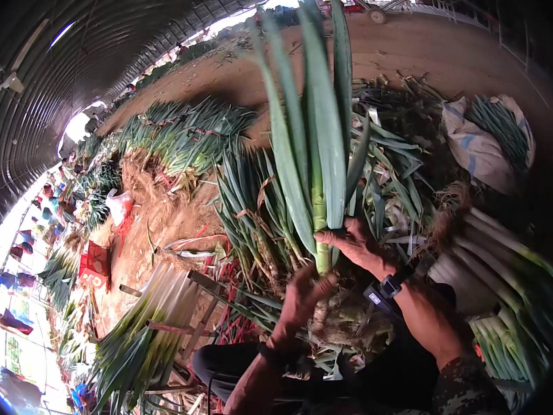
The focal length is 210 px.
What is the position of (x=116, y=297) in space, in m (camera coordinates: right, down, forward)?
(-1.283, 0.733, 1.233)

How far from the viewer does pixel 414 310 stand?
0.857 ft

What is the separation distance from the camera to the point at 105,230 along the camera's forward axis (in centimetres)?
187.5

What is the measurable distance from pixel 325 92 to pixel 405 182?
2.133ft

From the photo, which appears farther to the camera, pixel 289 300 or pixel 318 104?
pixel 289 300

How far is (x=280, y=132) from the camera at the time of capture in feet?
1.14

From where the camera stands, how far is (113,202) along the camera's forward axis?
1725mm

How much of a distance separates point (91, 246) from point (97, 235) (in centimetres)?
60.7

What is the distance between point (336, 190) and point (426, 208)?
73.4 centimetres

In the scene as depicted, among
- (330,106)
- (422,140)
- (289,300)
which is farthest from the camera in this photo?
(422,140)

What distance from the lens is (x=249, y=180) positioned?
1.09m

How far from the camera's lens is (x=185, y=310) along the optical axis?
0.72m

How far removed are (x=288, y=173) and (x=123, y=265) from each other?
1776 mm

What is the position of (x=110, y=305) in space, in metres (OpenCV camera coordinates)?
(-1.363, 0.823, 1.215)

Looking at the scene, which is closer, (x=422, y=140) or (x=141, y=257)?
(x=422, y=140)

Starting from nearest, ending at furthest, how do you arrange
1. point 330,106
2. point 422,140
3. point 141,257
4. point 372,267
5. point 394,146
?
point 330,106 → point 372,267 → point 394,146 → point 422,140 → point 141,257

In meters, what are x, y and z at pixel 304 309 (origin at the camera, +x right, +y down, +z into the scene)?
(0.055, 0.191, 0.364)

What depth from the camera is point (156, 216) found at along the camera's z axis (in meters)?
1.56

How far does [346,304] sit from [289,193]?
51.2 centimetres

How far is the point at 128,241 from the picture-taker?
5.013 feet

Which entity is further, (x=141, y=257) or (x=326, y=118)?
(x=141, y=257)

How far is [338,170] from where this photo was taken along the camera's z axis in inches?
12.99

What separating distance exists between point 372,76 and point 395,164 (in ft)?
7.82
